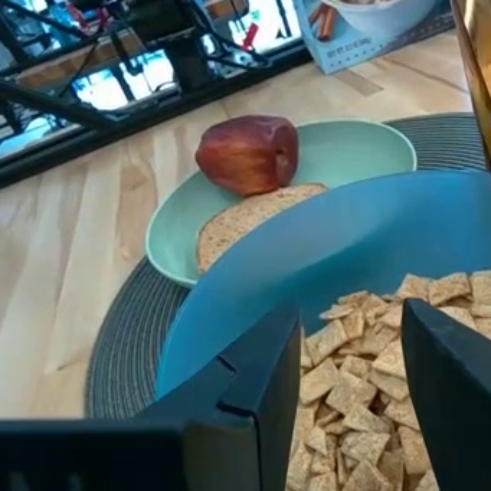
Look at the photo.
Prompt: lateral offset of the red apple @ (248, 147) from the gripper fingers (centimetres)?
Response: That's 6.1 centimetres to the left.

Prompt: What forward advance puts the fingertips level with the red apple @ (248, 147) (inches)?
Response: 9.9 inches more.

